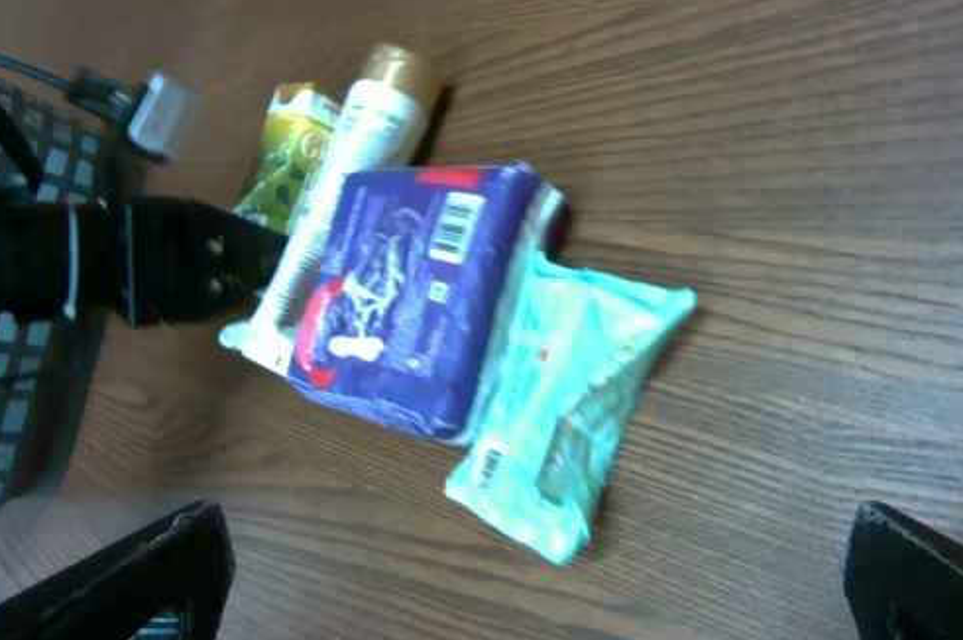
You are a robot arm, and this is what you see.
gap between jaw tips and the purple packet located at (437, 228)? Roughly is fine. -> 21 cm, roughly.
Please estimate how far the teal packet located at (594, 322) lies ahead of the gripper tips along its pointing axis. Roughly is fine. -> Estimated 18 cm.
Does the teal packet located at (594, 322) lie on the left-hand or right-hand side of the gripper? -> It's right for the teal packet located at (594, 322).
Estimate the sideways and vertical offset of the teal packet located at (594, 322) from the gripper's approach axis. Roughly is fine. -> The gripper should go 2 cm right and 5 cm down.
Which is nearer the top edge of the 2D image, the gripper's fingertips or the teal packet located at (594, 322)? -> The teal packet located at (594, 322) is closer to the top edge than the gripper's fingertips.
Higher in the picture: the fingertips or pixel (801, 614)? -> In the picture, the fingertips appear higher than pixel (801, 614).
